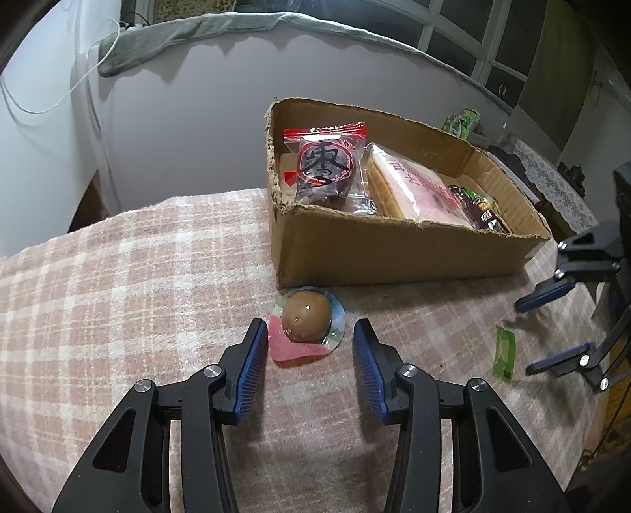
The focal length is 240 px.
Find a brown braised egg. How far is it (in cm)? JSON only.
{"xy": [305, 319], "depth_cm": 12.0}
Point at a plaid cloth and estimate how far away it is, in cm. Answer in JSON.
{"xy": [148, 293], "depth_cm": 12.5}
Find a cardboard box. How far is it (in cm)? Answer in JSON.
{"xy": [318, 246], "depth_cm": 11.1}
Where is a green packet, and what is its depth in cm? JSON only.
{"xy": [504, 349], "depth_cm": 13.6}
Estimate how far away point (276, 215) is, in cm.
10.2
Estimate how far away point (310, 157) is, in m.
0.12
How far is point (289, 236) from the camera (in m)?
0.11
